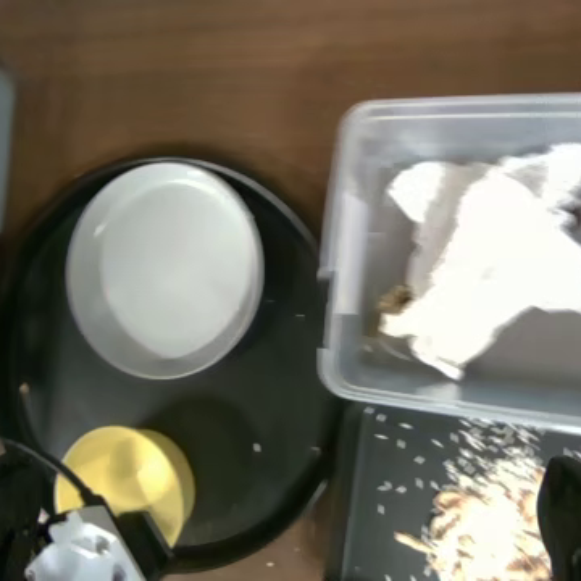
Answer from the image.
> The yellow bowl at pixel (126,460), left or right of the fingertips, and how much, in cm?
Left by 14.4 centimetres
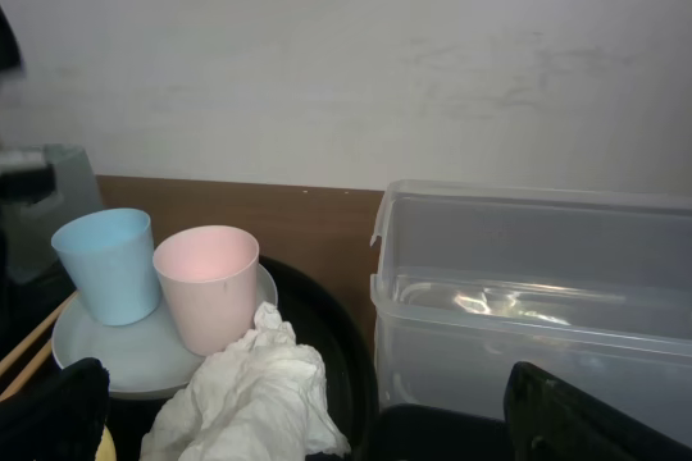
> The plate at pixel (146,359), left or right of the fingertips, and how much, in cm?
Left by 12.7 centimetres
